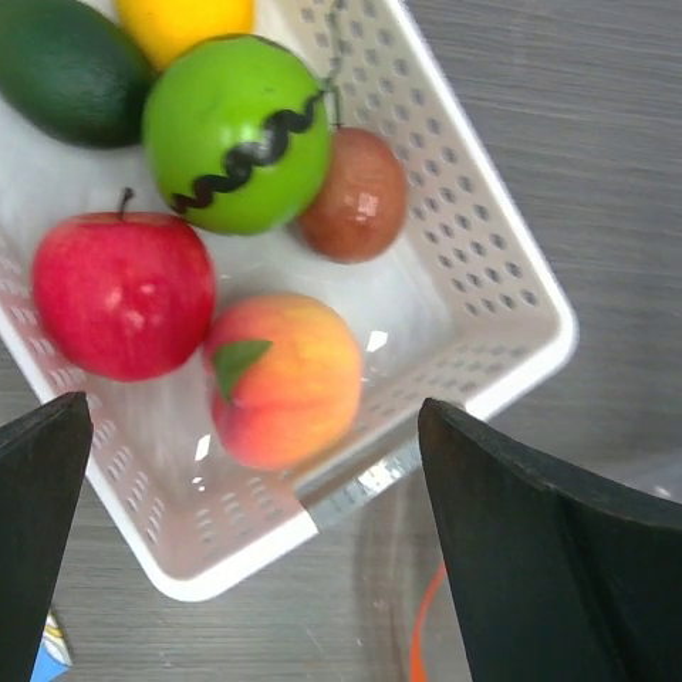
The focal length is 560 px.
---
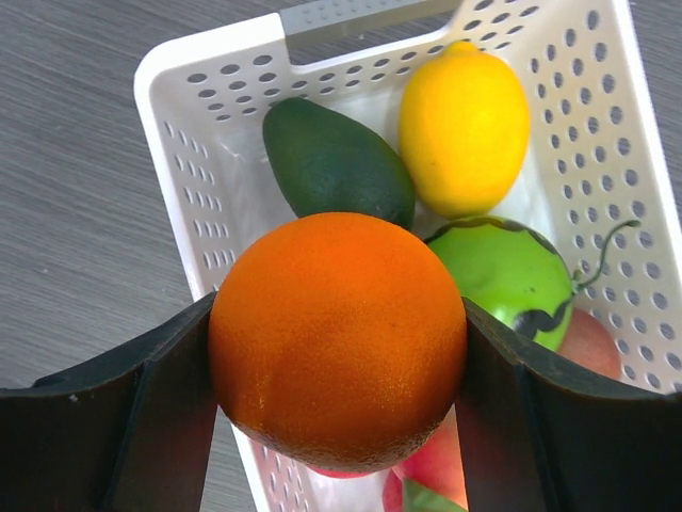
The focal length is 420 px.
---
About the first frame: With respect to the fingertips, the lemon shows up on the left side of the frame.
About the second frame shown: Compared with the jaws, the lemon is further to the right in the image.
